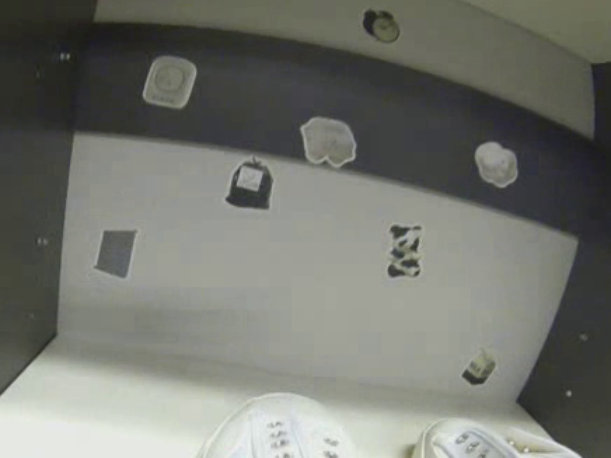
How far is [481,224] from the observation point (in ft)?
1.304

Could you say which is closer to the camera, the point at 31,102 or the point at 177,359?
the point at 31,102

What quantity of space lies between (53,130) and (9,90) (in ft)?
0.284

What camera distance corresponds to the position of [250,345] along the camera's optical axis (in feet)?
1.274

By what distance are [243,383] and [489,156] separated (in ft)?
1.044

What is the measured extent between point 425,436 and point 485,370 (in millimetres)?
197

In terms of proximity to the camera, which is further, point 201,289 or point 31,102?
point 201,289

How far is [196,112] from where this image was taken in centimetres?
33.9

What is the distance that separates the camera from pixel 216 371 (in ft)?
1.194

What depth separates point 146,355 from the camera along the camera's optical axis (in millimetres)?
360

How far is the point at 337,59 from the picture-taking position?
34.8 centimetres

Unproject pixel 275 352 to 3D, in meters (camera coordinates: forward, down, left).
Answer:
(0.394, 0.126, 0.025)

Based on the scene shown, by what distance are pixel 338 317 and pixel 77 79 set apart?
31.6cm

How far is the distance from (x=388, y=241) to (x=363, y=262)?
0.100ft

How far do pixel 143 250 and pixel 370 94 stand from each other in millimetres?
242

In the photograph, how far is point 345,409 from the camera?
0.349m

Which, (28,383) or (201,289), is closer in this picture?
(28,383)

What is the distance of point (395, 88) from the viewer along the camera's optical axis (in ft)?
1.182

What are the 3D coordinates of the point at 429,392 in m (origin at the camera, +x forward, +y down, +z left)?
(0.426, 0.179, -0.138)

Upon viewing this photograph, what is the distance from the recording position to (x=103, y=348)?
0.353m

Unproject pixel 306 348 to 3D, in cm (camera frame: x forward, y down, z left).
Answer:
(39.7, 12.1, -0.4)
